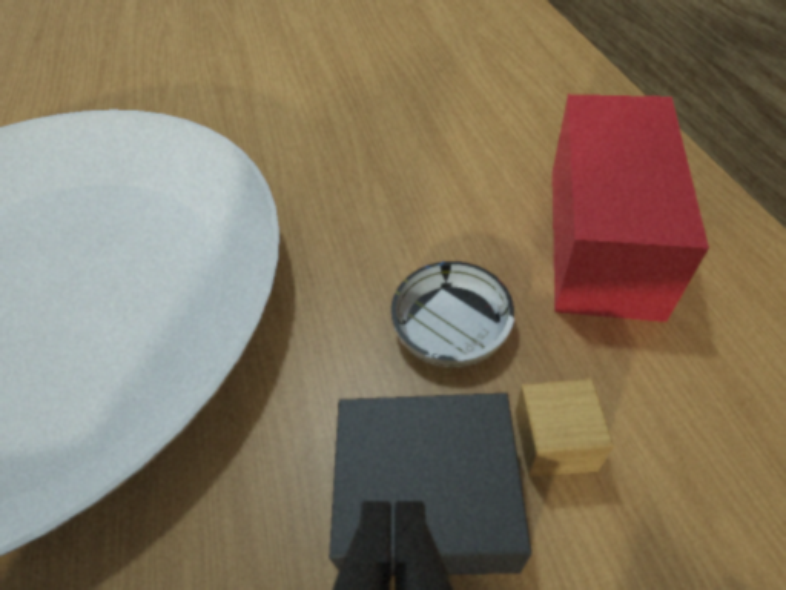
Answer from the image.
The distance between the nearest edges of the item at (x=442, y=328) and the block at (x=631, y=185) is 22 mm.
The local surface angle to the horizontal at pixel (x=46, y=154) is 37 deg.
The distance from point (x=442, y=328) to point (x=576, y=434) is 83 mm.
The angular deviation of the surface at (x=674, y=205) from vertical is 90 deg.
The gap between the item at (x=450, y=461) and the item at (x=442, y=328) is 25 mm.
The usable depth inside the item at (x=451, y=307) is 12 mm.
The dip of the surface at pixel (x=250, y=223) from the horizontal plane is 38 deg.
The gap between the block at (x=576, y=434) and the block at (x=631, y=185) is 49 mm.
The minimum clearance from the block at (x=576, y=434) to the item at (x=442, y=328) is 24 mm.
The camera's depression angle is 52 deg.
